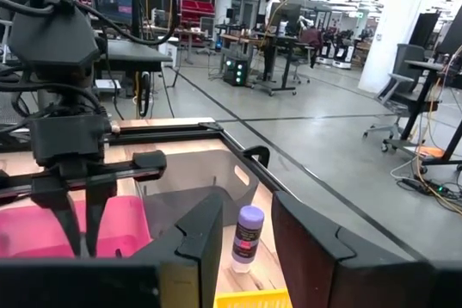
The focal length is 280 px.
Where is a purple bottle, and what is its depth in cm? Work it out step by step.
Pixel: (251, 214)
Edges: (235, 237), (258, 242)
Size in the image = √((258 - 235)² + (242 - 237)²) = 24 px
True size ≈ 3.1 cm
Depth = focal length · true size / size in the image = 280 · 3.1 / 24 = 36.2 cm
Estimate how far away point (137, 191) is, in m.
0.534
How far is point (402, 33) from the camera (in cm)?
525.0
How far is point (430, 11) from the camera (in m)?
5.085
